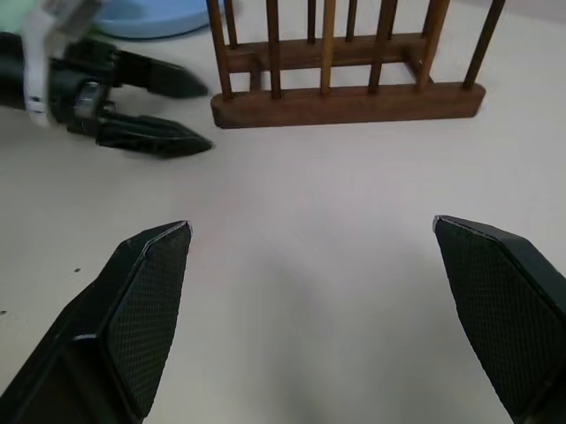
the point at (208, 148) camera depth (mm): 257
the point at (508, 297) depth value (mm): 69
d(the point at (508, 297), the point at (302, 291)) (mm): 111
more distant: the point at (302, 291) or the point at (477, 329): point at (302, 291)
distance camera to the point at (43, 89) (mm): 202
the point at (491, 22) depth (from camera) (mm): 214
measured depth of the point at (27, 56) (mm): 199
